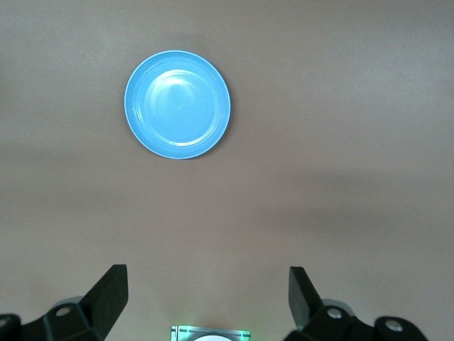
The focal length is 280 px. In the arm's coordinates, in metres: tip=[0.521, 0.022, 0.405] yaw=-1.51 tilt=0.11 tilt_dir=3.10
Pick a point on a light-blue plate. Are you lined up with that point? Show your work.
Light-blue plate: at (177, 99)
Going straight down, the gripper lands at: (223, 155)
Error right in the image ≈ -0.085 m
Error up in the image ≈ 0.112 m
Image right, in the arm's axes = (cos(yaw), sin(yaw)) = (cos(-1.51), sin(-1.51)) = (0.061, -0.998)
Image up, in the arm's axes = (-sin(yaw), cos(yaw)) = (0.998, 0.061)
Move = error right × image right + error up × image up = -0.085 × (0.061, -0.998) + 0.112 × (0.998, 0.061) = (0.107, 0.092) m
New position = tip + move = (0.521, 0.022) + (0.107, 0.092) = (0.628, 0.114) m
Distance to move = √(0.107² + 0.092²) = 0.141 m
Lined up (within 0.02 m)? 0.141 ≥ 0.02, so no
